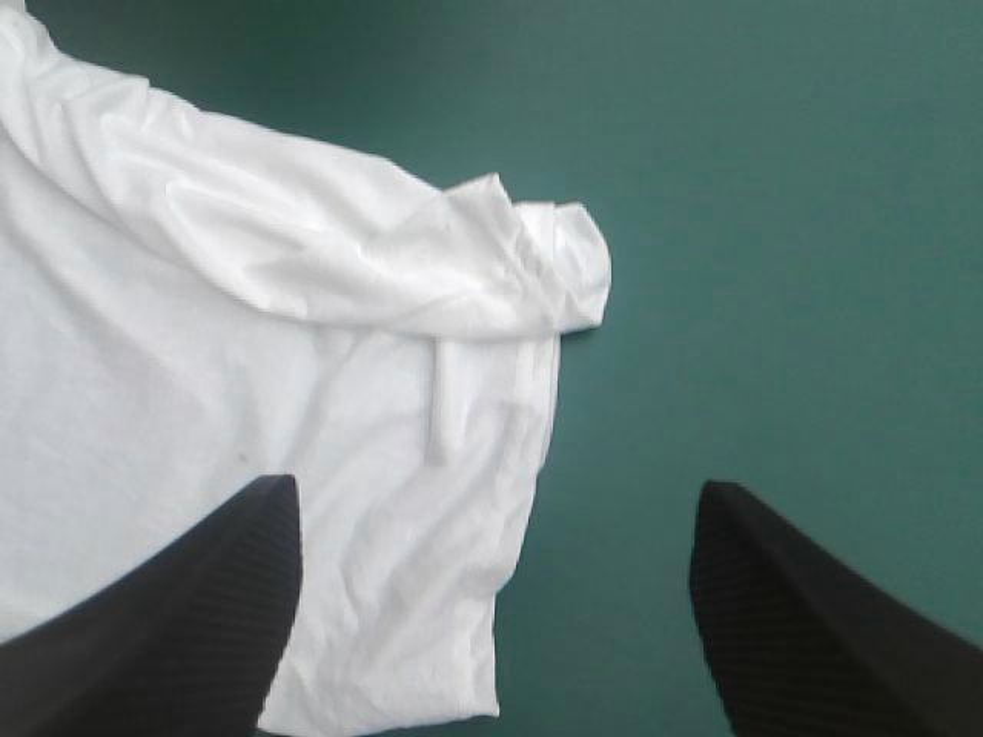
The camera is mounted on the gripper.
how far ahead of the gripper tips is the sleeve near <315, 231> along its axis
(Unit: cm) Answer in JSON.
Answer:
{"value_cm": 29.2}
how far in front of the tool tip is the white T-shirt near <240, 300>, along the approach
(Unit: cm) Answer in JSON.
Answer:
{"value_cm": 26.9}
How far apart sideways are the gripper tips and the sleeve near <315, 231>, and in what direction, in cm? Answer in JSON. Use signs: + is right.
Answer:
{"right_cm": -9.4}
